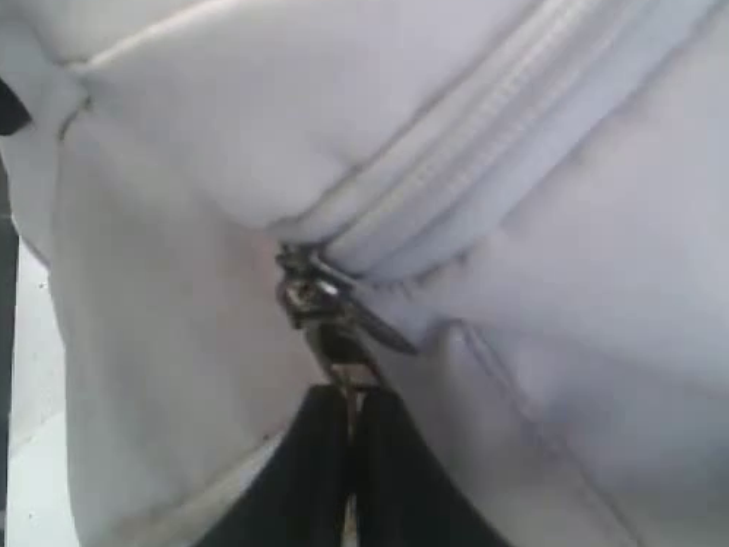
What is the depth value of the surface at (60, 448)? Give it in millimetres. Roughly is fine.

330

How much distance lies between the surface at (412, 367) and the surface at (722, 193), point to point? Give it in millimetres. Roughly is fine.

51

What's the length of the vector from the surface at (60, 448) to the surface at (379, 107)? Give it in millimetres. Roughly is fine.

298

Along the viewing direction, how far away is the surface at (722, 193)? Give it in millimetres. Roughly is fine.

84

